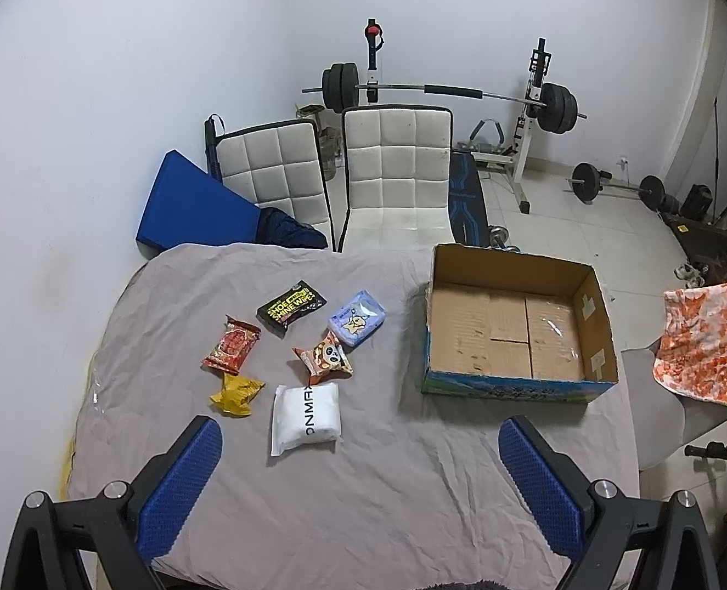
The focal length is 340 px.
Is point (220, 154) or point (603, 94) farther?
point (603, 94)

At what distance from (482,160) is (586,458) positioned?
2.11 metres

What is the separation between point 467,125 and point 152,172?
1940 mm

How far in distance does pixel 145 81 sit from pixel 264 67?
0.87m

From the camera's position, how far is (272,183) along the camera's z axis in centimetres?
113.9

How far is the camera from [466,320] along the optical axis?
0.62 metres

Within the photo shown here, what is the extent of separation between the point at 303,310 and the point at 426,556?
0.49m

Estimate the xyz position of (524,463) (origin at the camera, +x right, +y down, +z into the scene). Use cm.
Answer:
(5.3, 5.3, 9.0)

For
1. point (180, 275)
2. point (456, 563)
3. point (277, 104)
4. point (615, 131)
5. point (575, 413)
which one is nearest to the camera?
point (456, 563)

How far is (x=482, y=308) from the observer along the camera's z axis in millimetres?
630

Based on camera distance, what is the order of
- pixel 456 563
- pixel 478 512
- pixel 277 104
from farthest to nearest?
pixel 277 104 > pixel 478 512 > pixel 456 563

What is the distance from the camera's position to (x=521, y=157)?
1.90m

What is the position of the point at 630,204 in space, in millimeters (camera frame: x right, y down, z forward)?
(2148, -772, 2028)

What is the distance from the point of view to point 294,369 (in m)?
0.58

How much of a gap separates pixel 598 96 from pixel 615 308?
1.48m

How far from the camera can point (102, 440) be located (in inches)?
18.33

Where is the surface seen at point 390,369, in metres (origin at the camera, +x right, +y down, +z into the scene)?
(0.047, 0.128, 0.568)

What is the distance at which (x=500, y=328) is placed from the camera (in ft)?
1.98

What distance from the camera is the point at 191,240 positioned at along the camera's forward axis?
2.847 feet

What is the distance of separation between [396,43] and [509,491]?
217.2 centimetres

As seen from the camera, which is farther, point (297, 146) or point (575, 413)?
point (297, 146)

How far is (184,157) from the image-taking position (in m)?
0.84
